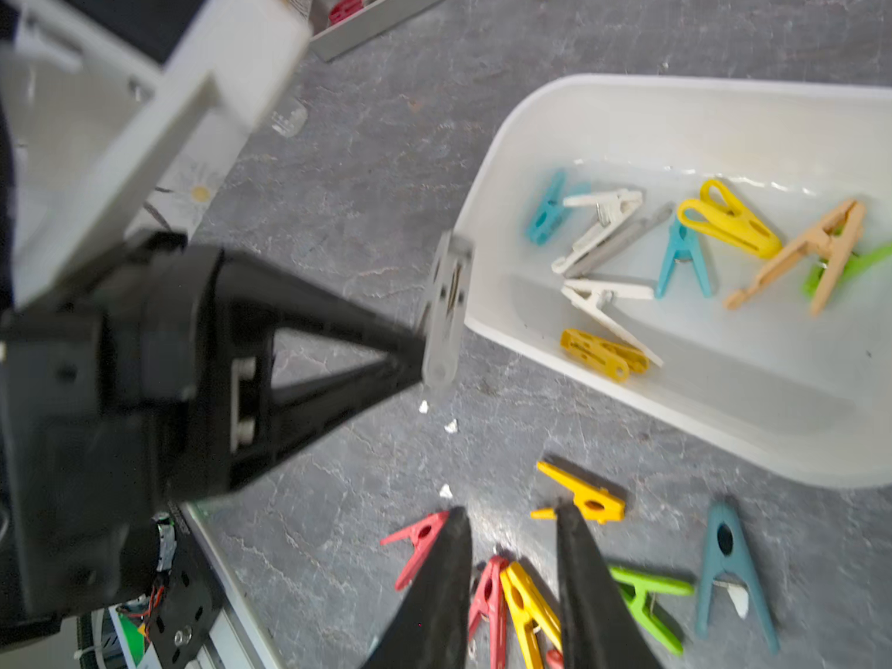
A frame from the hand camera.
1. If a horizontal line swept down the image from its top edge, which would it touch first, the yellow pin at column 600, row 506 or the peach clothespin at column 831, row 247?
The peach clothespin.
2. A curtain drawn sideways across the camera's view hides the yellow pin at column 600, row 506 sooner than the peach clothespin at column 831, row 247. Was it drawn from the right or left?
Left.
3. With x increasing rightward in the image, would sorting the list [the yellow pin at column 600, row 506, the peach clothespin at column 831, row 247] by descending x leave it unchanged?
No.
